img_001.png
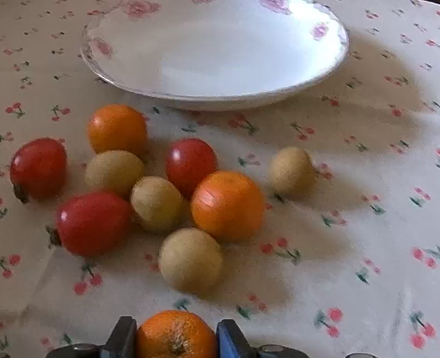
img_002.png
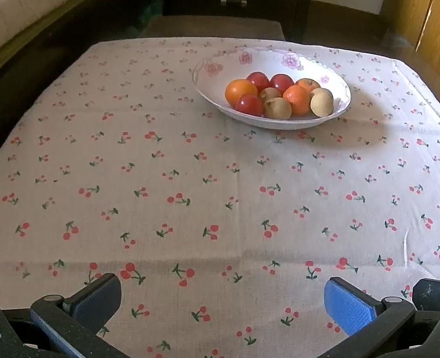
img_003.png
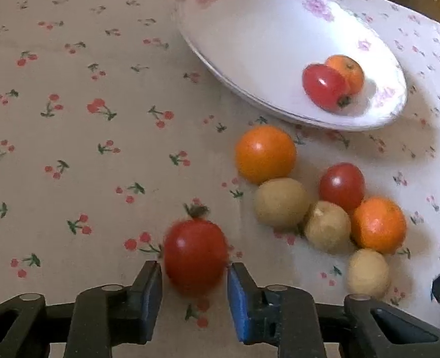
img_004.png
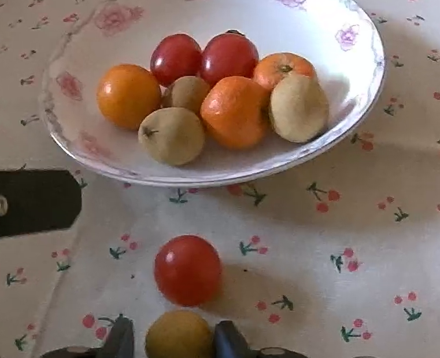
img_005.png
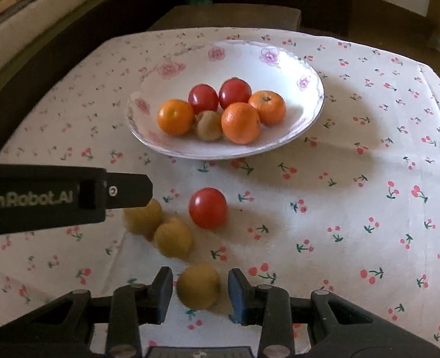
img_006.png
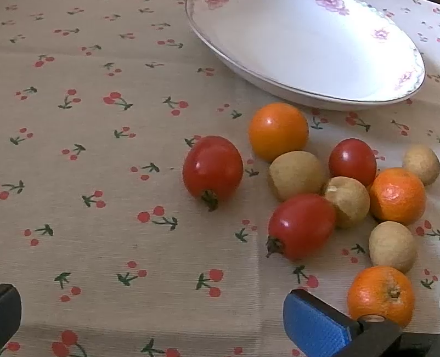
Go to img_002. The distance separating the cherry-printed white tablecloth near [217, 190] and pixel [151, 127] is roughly 0.112 m.
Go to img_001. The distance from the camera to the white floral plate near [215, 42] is 0.313 m.
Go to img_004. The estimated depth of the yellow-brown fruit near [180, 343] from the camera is 0.133 m.
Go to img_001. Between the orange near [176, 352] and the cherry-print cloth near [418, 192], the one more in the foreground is the orange.
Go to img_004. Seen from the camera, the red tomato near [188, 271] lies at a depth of 0.165 m.
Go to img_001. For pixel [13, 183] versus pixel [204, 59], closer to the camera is pixel [13, 183].
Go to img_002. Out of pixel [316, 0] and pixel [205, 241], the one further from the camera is pixel [316, 0].
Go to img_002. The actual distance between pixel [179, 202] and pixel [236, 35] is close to 0.425 m.
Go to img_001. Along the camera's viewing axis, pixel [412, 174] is 0.232 m out.
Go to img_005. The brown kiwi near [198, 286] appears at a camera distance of 0.132 m.
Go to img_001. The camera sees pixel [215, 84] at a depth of 0.276 m.
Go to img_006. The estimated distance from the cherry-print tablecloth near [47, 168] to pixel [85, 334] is 0.096 m.
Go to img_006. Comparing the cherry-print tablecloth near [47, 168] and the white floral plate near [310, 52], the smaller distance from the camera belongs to the cherry-print tablecloth.
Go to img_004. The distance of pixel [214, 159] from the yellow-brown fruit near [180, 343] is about 0.097 m.
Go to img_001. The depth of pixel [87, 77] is 0.294 m.
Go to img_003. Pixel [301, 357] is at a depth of 0.069 m.
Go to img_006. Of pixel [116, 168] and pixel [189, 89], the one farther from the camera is pixel [189, 89].
